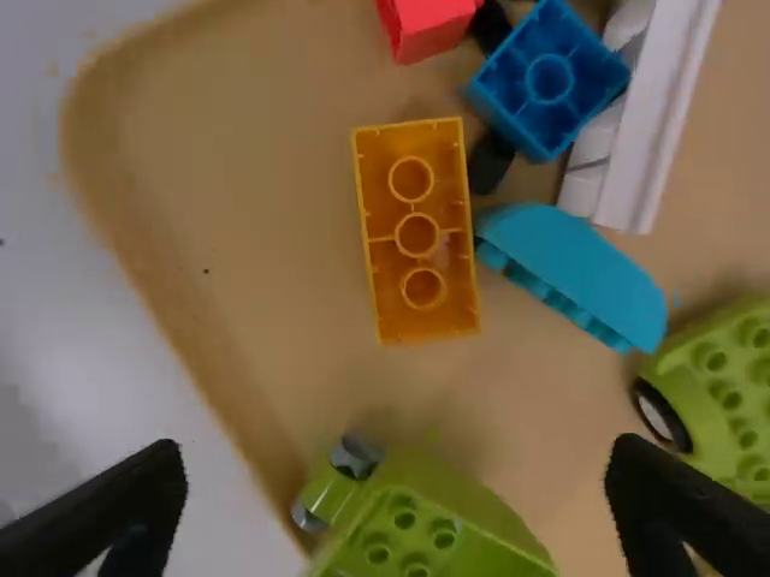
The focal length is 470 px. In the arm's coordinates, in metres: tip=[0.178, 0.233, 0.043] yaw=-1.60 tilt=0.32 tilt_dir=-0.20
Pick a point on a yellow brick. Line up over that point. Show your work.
Yellow brick: pixel (445, 236)
Where the gripper would land: (384, 354)
Error right in the image ≈ 0.019 m
Error up in the image ≈ 0.044 m
Image right, in the arm's axes = (cos(yaw), sin(yaw)) = (cos(-1.60), sin(-1.60)) = (-0.029, -1.000)
Image up, in the arm's axes = (-sin(yaw), cos(yaw)) = (1.000, -0.029)
Move = error right · image right + error up · image up = 0.019 · (-0.029, -1.000) + 0.044 · (1.000, -0.029) = (0.043, -0.020) m
Goal = tip + move = (0.178, 0.233) + (0.043, -0.020) = (0.221, 0.213) m
Distance to move = √(0.043² + (-0.020)²) = 0.047 m
Lined up before the move (within 0.02 m)? 0.047 ≥ 0.02, so no
